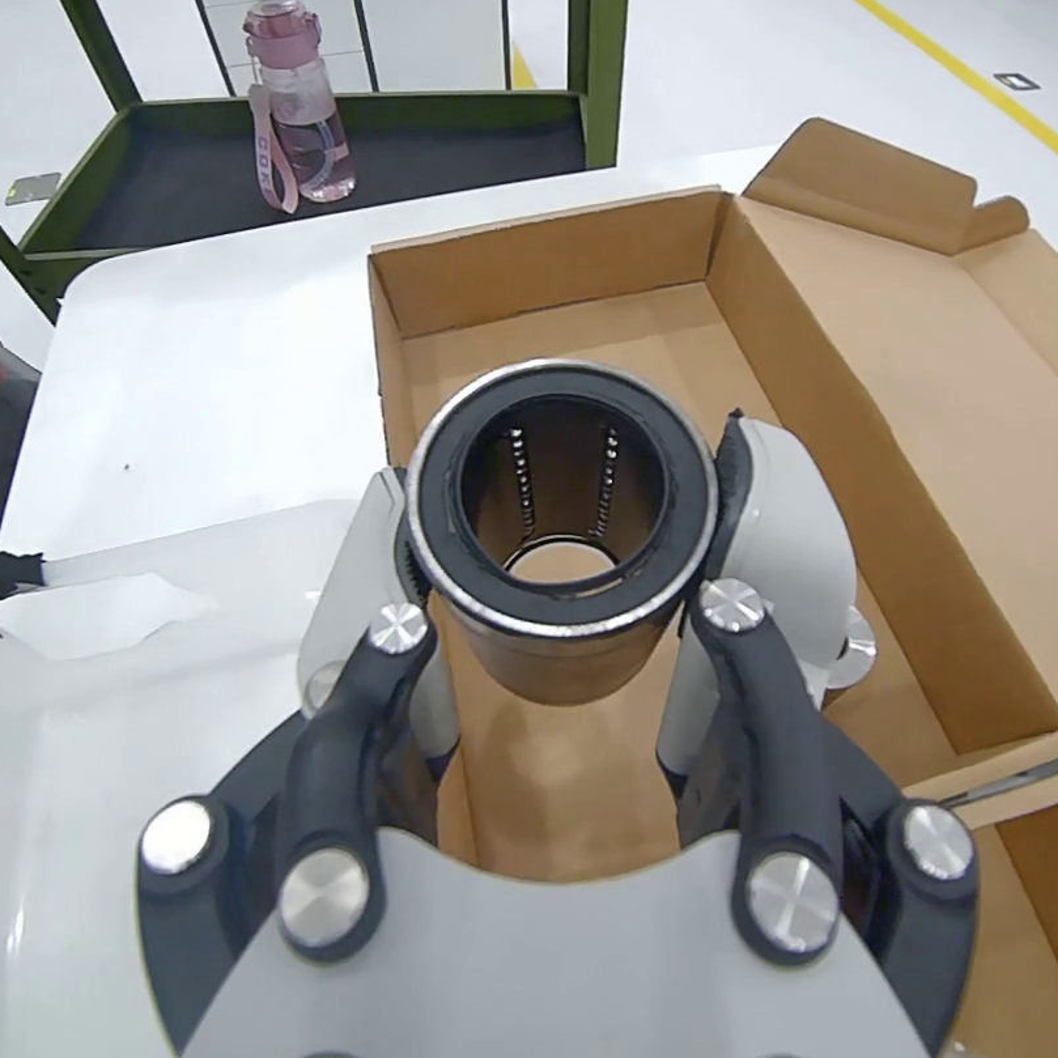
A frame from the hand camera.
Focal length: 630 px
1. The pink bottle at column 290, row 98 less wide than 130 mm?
Yes
